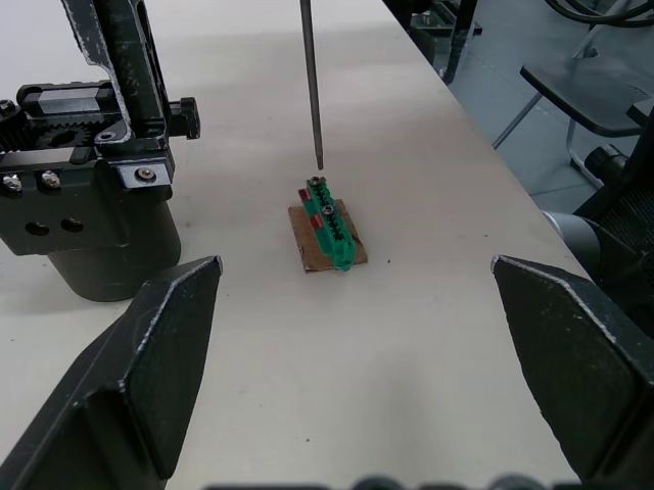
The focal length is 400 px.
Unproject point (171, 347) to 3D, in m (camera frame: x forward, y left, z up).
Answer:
(0.070, 0.027, -0.018)

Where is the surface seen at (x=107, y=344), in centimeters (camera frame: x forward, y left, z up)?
(6.2, 3.4, -1.6)

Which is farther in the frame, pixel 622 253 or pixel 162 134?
pixel 622 253

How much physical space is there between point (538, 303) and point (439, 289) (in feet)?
0.277

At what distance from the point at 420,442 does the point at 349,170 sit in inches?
5.44

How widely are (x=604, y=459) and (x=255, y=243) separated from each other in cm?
14.5

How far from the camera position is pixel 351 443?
0.125m

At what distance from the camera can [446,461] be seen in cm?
12.1

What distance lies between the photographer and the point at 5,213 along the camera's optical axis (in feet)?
0.365

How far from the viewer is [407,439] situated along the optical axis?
0.126 meters

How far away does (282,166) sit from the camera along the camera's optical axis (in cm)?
21.9

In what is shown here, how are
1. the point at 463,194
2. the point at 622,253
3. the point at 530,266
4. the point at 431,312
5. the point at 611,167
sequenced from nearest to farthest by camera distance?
the point at 530,266 < the point at 431,312 < the point at 463,194 < the point at 622,253 < the point at 611,167

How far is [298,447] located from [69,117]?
0.134 meters

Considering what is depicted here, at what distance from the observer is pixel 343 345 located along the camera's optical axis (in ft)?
0.484

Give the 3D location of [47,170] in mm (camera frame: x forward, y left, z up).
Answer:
(107, 76, 20)

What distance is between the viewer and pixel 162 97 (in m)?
0.127

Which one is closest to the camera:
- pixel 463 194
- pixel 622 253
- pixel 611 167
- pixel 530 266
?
pixel 530 266

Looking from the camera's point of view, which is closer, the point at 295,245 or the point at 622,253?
the point at 295,245

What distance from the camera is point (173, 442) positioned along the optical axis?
0.229ft

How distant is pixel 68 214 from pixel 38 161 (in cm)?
1.6

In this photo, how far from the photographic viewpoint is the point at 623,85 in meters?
1.007
